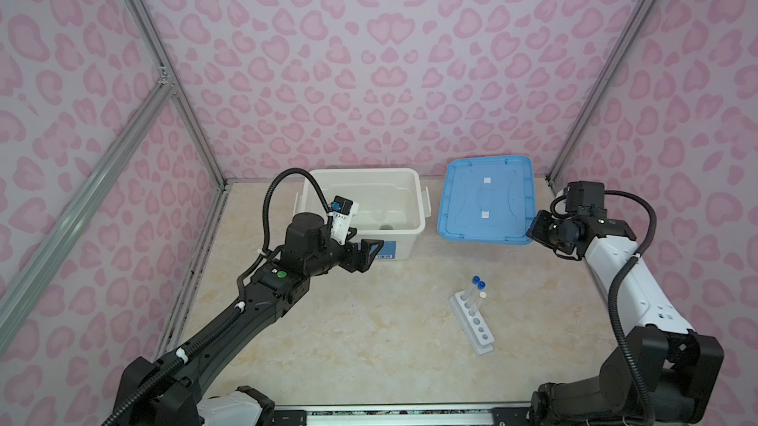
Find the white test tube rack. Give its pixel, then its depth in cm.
(483, 341), 82.7 cm
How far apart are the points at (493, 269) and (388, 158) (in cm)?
49.6
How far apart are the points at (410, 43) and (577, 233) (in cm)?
62.0
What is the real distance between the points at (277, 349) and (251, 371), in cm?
7.5
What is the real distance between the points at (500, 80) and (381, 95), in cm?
33.9
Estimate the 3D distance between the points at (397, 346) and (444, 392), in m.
0.145
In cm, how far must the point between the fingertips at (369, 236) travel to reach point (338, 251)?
11.6
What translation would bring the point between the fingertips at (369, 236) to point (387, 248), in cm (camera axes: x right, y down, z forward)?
4.9, 4.4, 16.0
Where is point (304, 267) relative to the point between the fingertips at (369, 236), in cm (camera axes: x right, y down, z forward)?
-11.4, 3.9, -17.8
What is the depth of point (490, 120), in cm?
109.4
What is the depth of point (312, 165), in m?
1.223
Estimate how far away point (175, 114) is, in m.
1.007
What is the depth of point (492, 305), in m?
0.930
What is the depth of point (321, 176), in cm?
100.3
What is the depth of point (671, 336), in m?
0.435
